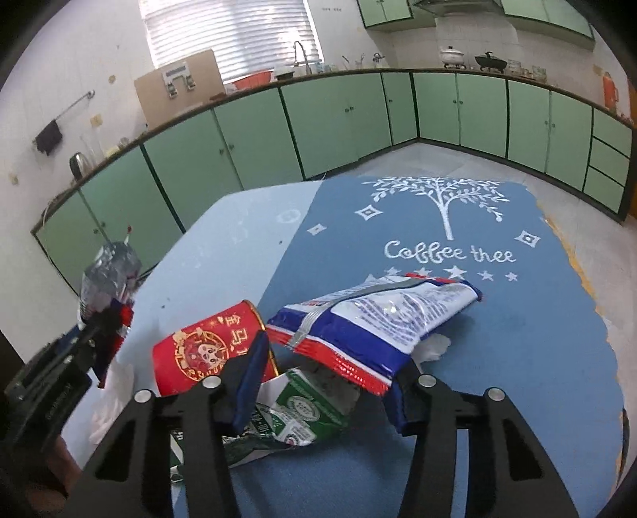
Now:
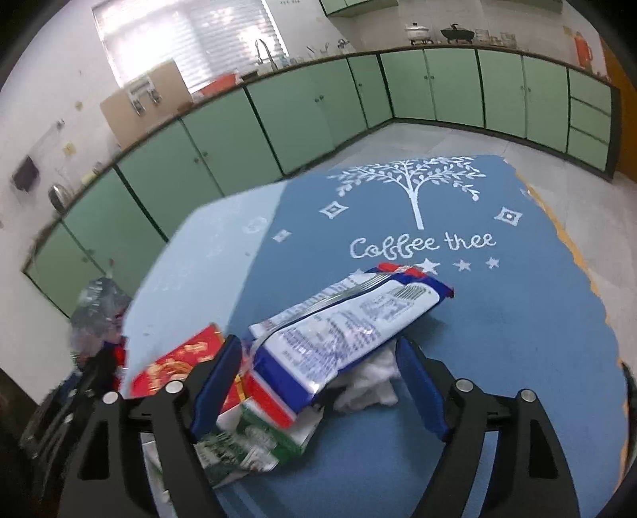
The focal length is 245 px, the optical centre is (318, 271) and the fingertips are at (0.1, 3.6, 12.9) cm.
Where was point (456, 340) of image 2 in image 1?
[476, 341]
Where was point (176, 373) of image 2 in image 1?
[204, 344]
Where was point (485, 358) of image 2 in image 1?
[502, 360]
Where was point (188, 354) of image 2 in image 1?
[219, 325]
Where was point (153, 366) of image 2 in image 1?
[177, 334]
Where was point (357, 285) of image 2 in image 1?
[395, 282]
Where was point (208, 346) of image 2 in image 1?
[241, 320]
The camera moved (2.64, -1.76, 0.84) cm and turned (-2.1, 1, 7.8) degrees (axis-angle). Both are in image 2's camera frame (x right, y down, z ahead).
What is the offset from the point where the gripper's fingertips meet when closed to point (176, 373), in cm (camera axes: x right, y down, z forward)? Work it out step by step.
Match in image 1: (204, 344)
Lens distortion: too large to triangulate
Estimated depth ≈ 13.7 cm
Right of the camera ≈ -9.7 cm
Down from the camera ≈ 7.0 cm
Offset = (right, down, depth) - fingertips = (-9.7, 7.0, 13.7) - (0.1, 3.6, 12.9) = (-9.8, 3.4, 0.8) cm
Would the fingertips close on that exact spot? no
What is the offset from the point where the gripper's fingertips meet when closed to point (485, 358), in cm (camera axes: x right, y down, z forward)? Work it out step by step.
Match in image 1: (502, 360)
Lens distortion: too large to triangulate
Estimated depth ≈ 11.7 cm
Right of the camera ≈ 10.2 cm
Down from the camera ≈ 5.3 cm
Offset = (right, down, depth) - fingertips = (10.2, 5.3, 11.7) - (0.1, 3.6, 12.9) = (10.1, 1.7, -1.2) cm
Would the fingertips close on that exact spot? no
